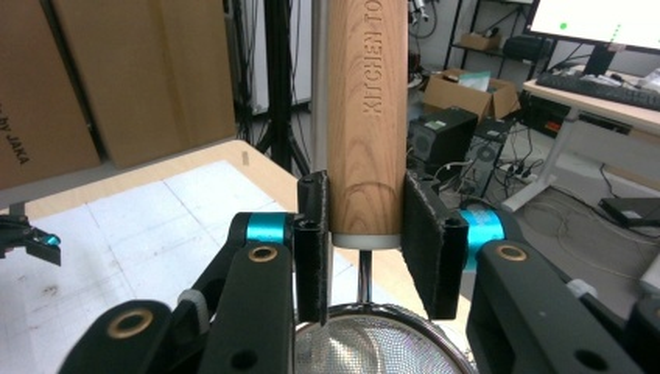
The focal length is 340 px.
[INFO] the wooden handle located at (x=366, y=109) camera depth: 0.10 metres
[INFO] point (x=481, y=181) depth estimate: 1.69 metres
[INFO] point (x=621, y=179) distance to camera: 1.85 metres
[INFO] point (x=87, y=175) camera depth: 1.71 metres
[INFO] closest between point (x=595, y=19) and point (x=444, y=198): point (x=595, y=19)
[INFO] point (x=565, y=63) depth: 1.49 metres
